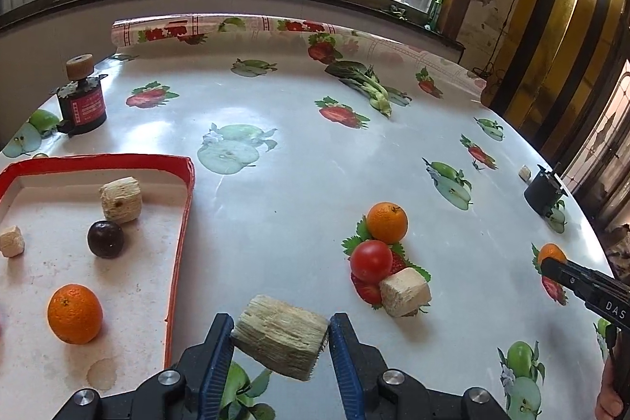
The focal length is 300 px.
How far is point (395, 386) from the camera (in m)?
0.072
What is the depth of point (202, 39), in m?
0.453
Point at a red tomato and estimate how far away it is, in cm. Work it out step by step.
Location: (371, 258)
Edges: (366, 283), (375, 240)
Size in pixels = √((375 - 366)² + (283 - 240)²) = 44 px
Physical size ≈ 3.1 cm
Distance from the camera = focal length · physical size / size in pixels = 300 · 3.1 / 44 = 21.1 cm
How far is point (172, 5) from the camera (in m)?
0.892
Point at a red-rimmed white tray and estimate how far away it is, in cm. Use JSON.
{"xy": [59, 217], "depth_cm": 20.0}
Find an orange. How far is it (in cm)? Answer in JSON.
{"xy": [75, 314], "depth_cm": 13.3}
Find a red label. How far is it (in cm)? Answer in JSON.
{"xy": [85, 109], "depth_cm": 26.0}
